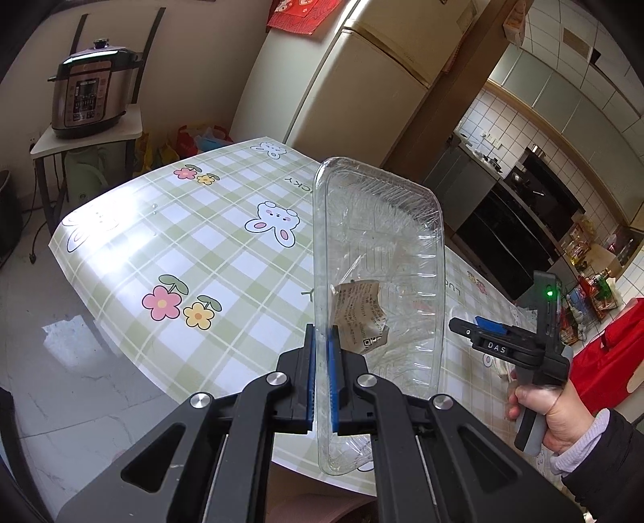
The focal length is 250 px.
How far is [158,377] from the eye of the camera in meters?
0.17

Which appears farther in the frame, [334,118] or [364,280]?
[334,118]

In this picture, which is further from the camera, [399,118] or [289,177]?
[399,118]

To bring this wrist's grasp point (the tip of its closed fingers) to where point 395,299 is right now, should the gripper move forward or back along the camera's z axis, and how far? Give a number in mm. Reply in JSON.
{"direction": "forward", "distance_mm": 22}

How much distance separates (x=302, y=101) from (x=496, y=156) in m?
2.54

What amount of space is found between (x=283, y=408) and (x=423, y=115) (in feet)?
3.58

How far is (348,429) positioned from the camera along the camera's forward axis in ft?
0.22

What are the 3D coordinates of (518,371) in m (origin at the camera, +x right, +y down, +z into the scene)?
(0.228, 0.119, 0.198)

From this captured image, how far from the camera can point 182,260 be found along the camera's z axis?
248mm

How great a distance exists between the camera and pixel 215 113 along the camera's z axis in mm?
930

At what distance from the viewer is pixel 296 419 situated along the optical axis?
66mm

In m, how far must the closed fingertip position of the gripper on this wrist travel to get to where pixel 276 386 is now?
0.06

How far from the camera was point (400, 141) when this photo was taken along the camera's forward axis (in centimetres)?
92.1

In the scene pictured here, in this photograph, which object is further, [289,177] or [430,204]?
[289,177]

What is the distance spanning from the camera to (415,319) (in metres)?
0.16

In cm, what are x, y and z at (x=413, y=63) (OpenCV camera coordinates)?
(30.4, -66.6, 56.1)

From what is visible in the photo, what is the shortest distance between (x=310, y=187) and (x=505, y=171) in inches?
104.47

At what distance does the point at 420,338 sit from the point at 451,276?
0.42m

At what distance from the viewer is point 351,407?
7.2 centimetres

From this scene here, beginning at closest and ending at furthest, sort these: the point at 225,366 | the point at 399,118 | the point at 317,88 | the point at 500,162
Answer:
the point at 225,366 → the point at 317,88 → the point at 399,118 → the point at 500,162

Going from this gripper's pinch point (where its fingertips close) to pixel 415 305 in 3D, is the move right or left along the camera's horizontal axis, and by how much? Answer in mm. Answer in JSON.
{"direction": "right", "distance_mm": 66}

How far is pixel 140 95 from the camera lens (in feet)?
2.01

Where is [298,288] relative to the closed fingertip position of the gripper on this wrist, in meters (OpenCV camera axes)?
(-0.027, -0.009, 0.166)

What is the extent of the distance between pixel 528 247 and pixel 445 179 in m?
0.99

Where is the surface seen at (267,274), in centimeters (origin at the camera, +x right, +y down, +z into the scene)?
(-6.3, 0.8, 29.1)

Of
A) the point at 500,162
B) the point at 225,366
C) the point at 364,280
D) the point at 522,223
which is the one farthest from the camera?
the point at 500,162

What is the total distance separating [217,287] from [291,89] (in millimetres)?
652
